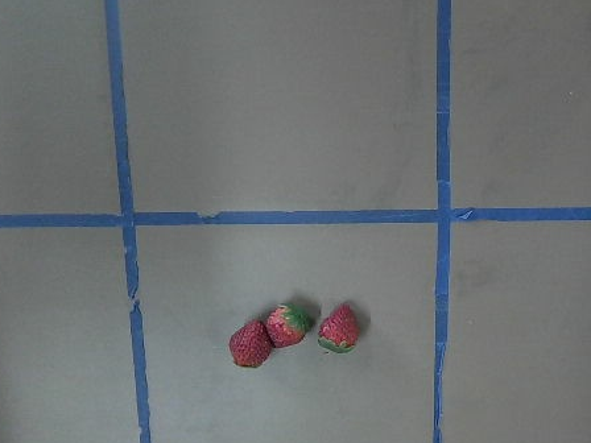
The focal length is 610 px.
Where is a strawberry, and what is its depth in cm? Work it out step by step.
Pixel: (338, 331)
Opposite edges: (324, 347), (354, 317)
Apparent span = √((354 - 324)² + (347 - 317)²) = 42 px
Physical span ≈ 3.2 cm
Depth = focal length × physical span / apparent span = 610 × 3.2 / 42 = 46.5 cm
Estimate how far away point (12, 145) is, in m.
0.462
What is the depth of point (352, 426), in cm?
50.4
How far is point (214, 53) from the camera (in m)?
0.450
